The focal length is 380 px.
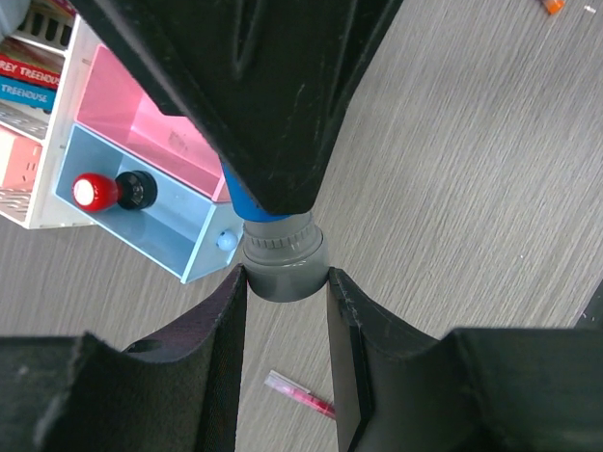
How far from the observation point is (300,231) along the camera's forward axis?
0.13 m

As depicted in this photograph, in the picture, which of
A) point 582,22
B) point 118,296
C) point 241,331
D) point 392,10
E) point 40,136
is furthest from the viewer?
point 118,296

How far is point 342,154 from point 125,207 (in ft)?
0.74

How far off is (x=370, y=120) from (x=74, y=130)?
26.9 centimetres

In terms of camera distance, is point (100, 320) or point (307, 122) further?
point (100, 320)

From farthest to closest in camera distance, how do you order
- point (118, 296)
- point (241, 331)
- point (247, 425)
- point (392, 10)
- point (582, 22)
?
point (118, 296) → point (247, 425) → point (582, 22) → point (241, 331) → point (392, 10)

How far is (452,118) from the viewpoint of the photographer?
1.035ft

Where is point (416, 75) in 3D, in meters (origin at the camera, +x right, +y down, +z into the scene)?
(0.098, -0.128, 0.322)

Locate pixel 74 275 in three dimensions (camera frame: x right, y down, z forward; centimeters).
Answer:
(-27.0, 5.9, 44.6)

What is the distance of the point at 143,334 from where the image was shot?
42.2 centimetres

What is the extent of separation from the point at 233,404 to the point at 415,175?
0.879 ft

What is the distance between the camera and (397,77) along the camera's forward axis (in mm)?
326

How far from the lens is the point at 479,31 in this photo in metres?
0.31

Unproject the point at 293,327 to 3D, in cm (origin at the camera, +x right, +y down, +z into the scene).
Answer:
(-0.7, 9.8, 36.8)

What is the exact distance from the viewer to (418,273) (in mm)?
331

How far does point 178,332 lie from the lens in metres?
0.08

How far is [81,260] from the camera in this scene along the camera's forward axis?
44.2cm

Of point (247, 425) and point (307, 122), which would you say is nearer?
point (307, 122)

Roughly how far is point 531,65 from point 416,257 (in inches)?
7.02

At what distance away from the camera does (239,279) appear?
0.13 metres

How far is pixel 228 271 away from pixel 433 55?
27.4 centimetres

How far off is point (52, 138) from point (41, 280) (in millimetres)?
218

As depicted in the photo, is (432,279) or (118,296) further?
(118,296)
